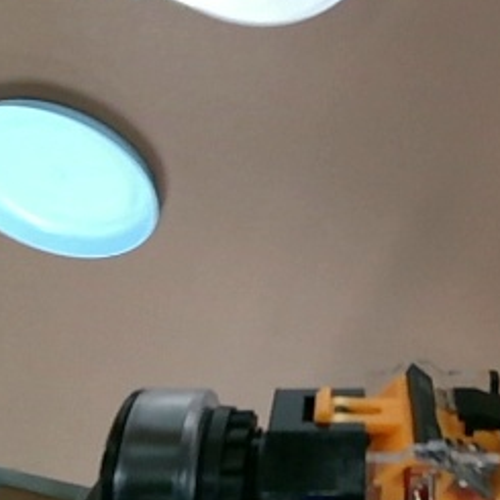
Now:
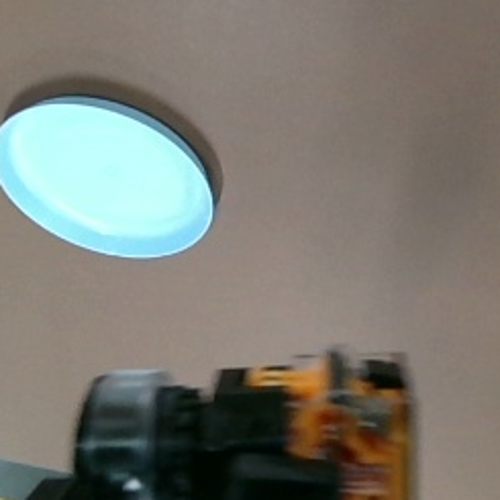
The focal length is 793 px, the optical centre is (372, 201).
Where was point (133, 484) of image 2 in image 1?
moved
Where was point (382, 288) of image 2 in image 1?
[316, 300]
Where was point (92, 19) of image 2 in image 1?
[51, 28]
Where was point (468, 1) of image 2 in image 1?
[407, 38]
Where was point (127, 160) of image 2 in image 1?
[76, 163]
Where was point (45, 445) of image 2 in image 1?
out of view
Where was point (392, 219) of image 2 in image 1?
[328, 234]
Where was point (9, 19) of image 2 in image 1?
out of view
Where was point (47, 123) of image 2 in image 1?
out of view
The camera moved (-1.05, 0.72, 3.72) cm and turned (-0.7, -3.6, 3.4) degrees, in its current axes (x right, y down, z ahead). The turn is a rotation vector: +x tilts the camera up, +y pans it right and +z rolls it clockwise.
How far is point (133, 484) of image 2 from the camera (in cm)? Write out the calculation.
Same point in image 1: it moved, so can't triangulate
Depth ~ 22.0 cm
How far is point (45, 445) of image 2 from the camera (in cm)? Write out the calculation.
Same point in image 1: out of view, so can't triangulate
Depth ~ 114.9 cm
